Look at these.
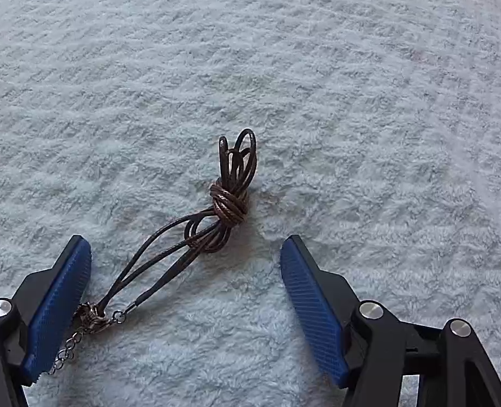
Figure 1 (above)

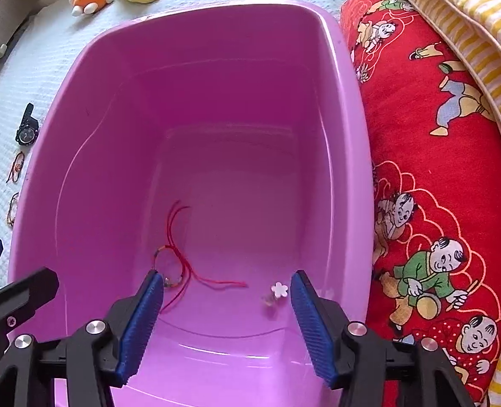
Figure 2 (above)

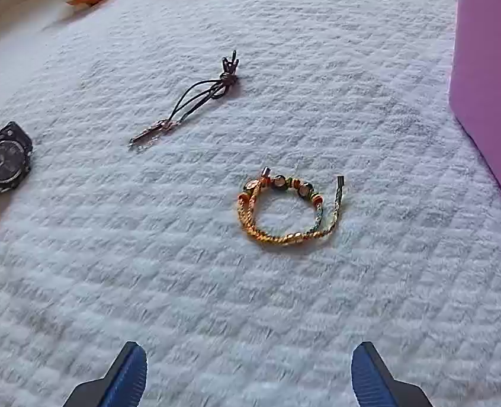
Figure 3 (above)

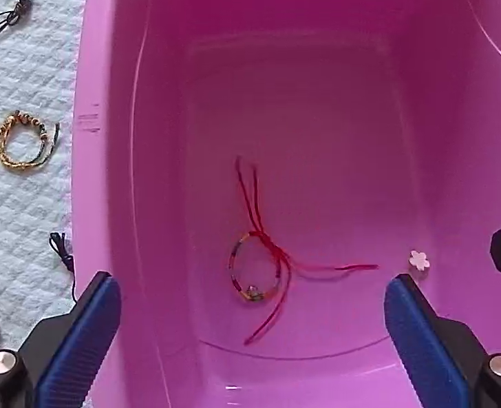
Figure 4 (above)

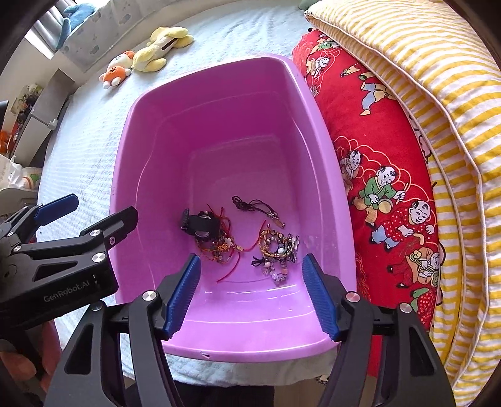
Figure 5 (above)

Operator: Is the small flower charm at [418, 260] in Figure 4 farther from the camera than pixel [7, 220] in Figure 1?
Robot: yes
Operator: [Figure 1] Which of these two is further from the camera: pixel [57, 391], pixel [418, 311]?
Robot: pixel [418, 311]
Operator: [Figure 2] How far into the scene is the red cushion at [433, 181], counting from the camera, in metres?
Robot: 0.127
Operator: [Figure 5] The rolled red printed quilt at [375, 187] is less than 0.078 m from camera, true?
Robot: no
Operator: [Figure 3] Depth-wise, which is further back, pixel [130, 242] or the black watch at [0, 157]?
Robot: black watch at [0, 157]
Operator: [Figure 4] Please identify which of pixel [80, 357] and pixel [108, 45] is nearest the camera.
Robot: pixel [80, 357]
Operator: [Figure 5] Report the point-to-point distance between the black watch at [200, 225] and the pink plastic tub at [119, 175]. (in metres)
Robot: 0.157
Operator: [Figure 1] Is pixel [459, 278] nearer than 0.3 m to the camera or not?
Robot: yes
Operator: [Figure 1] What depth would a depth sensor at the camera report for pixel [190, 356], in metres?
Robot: 0.101
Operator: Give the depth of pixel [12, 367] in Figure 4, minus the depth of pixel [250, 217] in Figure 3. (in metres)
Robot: -0.130
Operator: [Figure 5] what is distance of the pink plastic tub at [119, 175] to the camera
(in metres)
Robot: 0.200
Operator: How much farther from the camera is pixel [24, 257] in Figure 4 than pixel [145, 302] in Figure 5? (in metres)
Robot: 0.245
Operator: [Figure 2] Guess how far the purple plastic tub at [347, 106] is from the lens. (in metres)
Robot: 0.140
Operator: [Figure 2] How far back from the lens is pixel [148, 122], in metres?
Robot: 0.321
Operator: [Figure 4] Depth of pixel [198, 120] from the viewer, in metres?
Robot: 0.343
